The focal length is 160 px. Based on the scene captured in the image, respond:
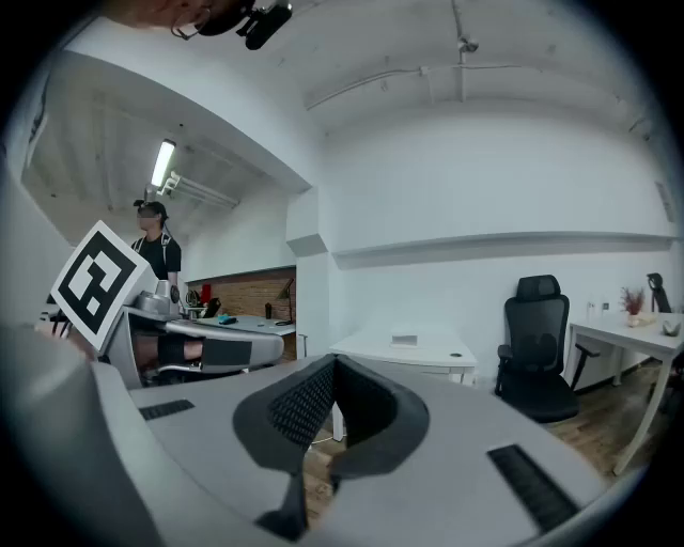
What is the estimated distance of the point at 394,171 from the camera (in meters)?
1.25

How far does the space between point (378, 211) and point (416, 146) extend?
0.75 metres

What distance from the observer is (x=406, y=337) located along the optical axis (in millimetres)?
908

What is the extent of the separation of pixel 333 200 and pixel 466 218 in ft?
3.82

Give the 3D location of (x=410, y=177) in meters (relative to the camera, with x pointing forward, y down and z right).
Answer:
(1.186, -0.810, 0.590)

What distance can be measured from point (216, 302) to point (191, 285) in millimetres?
2134

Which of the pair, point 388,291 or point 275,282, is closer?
point 388,291

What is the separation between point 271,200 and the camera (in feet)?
6.71

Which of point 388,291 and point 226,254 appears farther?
point 226,254

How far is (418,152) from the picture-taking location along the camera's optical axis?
1168 mm

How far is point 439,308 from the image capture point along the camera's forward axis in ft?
3.73

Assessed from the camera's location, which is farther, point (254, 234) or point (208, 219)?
point (208, 219)

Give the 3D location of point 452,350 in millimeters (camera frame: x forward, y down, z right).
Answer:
(736, 427, 614)

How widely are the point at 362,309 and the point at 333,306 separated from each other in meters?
0.26

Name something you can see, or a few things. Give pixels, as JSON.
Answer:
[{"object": "white wall", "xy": [482, 181]}]

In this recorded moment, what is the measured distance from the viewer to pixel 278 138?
3.634 ft

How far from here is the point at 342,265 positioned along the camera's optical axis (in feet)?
5.16

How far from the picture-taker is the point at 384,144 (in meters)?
1.32
